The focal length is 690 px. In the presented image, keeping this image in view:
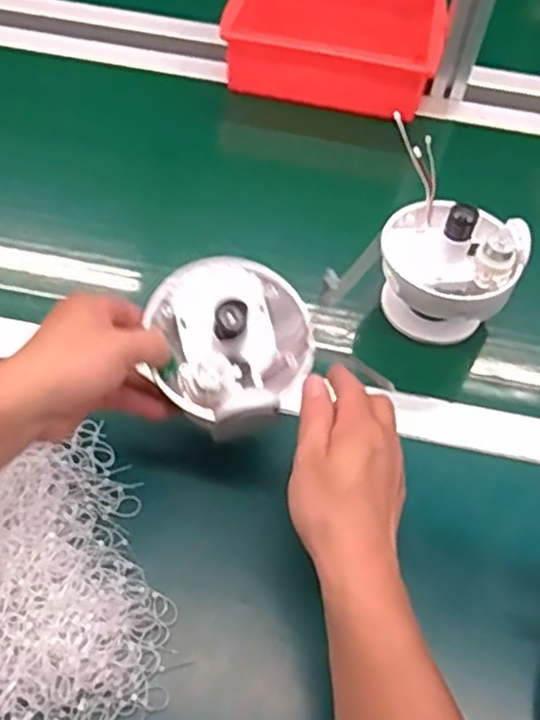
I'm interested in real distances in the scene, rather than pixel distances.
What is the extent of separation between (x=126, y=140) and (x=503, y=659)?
2.573 ft

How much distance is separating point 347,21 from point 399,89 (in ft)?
0.52

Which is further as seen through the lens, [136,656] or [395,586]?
[136,656]

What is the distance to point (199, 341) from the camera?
484 mm

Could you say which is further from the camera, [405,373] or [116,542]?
[405,373]

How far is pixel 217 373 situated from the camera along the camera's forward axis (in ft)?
1.48

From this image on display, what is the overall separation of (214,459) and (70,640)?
17.8cm

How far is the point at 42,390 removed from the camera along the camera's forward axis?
0.40m

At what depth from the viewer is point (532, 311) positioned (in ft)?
2.65

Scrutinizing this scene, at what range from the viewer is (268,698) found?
43.9cm

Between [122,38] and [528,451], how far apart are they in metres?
0.74

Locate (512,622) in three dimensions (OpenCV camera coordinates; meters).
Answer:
(0.169, 0.183, 0.477)

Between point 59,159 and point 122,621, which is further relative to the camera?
point 59,159

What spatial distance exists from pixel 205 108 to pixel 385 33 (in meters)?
0.24

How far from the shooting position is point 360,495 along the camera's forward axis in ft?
1.28

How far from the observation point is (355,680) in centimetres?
35.5

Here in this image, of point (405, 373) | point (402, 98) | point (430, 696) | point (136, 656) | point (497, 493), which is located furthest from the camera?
point (402, 98)

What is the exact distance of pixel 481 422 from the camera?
588 millimetres

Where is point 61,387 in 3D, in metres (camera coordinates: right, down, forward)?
(-0.123, 0.017, 0.407)

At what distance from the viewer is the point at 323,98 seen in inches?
31.42

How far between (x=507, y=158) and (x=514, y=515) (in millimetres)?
488

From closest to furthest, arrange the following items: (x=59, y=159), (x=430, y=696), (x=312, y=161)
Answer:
1. (x=430, y=696)
2. (x=312, y=161)
3. (x=59, y=159)

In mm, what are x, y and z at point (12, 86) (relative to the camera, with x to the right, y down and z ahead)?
(-351, -372, 955)
